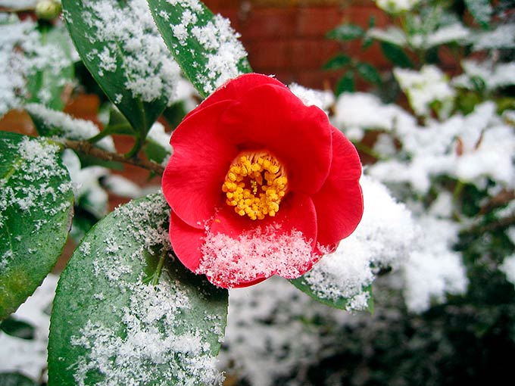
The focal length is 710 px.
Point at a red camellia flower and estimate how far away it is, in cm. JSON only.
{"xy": [259, 184], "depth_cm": 23.3}
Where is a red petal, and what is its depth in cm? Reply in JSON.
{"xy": [198, 166], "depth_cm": 22.4}
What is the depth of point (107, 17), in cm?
25.3
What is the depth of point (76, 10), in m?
0.245
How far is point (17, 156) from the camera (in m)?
0.239
